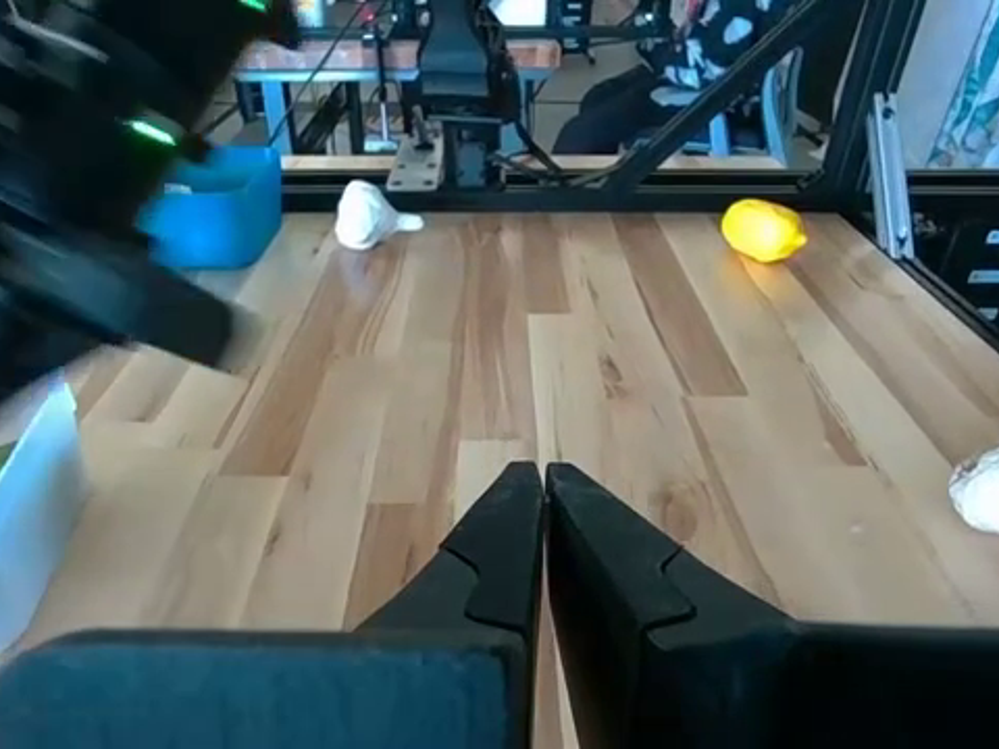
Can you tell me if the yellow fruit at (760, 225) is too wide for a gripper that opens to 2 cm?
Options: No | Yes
Yes

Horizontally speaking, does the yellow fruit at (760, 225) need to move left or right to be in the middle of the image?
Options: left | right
left

